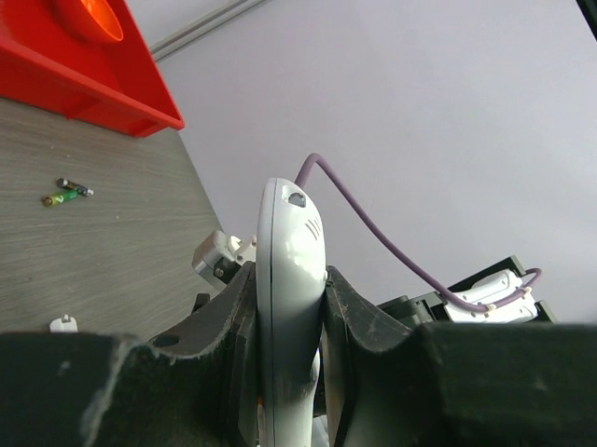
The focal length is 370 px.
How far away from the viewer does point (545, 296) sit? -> It's roughly 79.8 centimetres from the lens.
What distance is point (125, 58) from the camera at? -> That's 62.7 centimetres.
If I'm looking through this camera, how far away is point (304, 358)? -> Close to 10.6 centimetres.
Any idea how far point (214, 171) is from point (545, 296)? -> I'd say 79.8 centimetres.
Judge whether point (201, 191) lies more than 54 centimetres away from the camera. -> Yes
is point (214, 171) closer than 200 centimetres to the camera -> Yes
